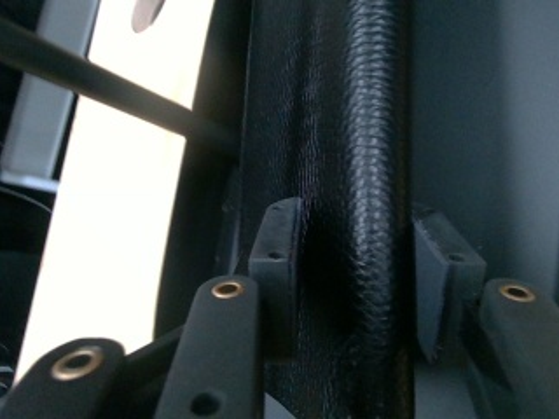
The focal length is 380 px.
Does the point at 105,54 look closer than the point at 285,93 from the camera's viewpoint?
No

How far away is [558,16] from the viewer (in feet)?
0.371

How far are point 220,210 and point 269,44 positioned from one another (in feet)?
0.258

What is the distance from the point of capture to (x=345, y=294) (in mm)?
91

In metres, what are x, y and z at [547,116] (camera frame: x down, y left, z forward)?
(-0.029, -0.084, 0.111)

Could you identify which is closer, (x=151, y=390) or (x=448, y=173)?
(x=151, y=390)

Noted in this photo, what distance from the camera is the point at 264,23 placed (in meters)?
0.168

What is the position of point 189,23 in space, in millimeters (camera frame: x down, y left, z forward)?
(-122, 58, 253)

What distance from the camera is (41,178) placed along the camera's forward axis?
4.430 ft

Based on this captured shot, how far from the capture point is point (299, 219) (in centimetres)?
9.8

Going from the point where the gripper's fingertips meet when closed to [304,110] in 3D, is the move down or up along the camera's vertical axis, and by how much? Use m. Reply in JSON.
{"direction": "up", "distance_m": 0.040}

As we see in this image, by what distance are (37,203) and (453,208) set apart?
172.0cm

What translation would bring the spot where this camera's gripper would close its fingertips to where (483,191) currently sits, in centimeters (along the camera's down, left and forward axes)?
(-1.4, -4.7, 0.7)

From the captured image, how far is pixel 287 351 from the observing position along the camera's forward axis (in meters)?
0.077

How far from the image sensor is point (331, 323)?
94 mm

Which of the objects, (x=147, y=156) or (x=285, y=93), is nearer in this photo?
(x=285, y=93)

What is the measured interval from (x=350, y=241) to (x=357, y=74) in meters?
0.043

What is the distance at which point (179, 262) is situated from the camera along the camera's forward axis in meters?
0.172

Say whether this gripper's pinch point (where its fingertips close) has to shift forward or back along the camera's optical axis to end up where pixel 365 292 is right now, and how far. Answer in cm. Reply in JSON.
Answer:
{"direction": "back", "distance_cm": 2.6}

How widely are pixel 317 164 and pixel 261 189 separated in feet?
0.173

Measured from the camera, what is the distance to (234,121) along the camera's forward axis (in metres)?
0.183

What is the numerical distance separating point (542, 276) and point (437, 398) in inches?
1.89

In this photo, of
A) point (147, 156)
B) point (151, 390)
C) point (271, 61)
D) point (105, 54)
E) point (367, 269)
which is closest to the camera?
point (151, 390)

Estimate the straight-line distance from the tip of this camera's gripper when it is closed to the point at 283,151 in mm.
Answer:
43

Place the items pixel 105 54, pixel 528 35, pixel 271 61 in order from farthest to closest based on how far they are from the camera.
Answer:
pixel 105 54, pixel 271 61, pixel 528 35

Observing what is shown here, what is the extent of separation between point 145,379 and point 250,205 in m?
0.106

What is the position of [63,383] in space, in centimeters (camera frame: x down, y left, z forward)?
(2.5, 3.0, 5.6)
